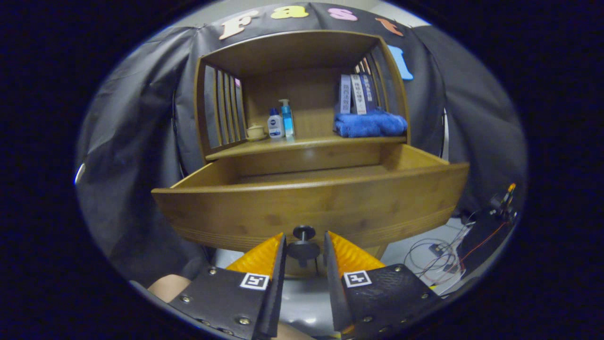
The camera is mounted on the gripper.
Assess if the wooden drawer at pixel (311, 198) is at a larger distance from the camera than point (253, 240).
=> no
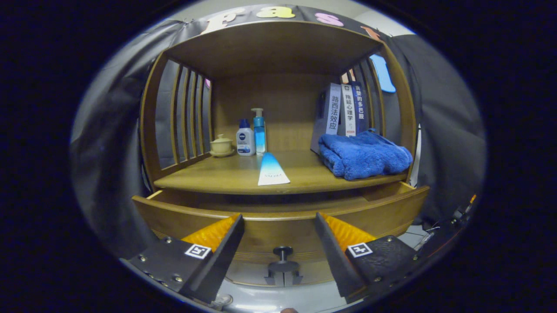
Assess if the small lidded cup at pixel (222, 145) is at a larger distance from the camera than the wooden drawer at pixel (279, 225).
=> yes
